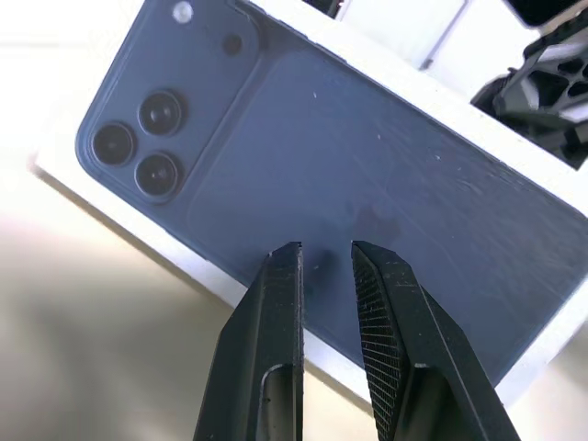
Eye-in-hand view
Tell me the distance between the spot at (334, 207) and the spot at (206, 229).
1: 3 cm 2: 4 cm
2

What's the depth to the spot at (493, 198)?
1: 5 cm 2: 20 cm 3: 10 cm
3

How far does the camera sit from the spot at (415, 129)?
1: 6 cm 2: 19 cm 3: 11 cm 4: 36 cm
3

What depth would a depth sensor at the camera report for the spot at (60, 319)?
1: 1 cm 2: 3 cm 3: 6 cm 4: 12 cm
4

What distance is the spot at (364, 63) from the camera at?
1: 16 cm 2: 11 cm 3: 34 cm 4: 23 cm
2

